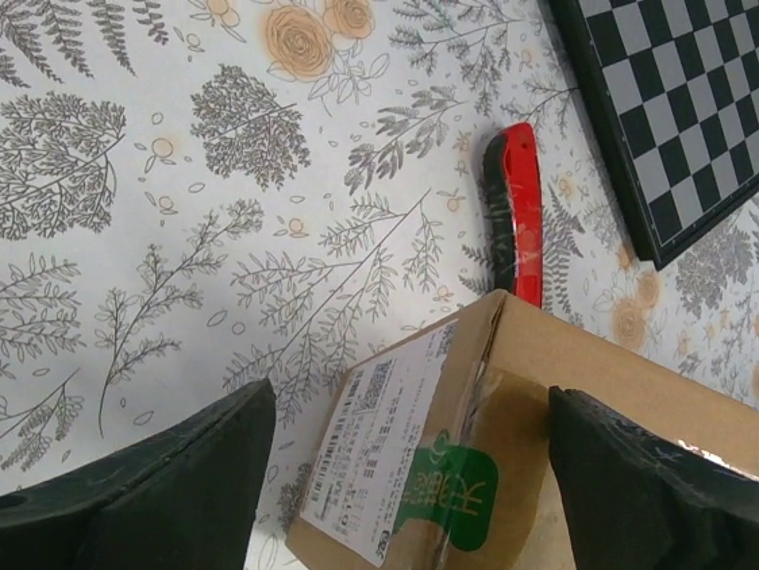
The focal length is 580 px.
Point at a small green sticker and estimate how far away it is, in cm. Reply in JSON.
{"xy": [451, 482], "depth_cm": 14.2}
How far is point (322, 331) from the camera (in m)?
0.310
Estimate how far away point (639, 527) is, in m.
0.093
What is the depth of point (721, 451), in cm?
18.1
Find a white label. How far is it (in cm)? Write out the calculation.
Position in the image: (372, 439)
Endpoints: (340, 542), (400, 345)
Size in the image = sqrt((400 - 340)^2 + (542 - 345)^2) = 206 px
Real size: about 7.5 cm
Depth = focal length * real size / size in the image = 580 * 7.5 / 206 = 21.1 cm
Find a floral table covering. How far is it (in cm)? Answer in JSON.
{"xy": [165, 216], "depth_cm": 26.8}
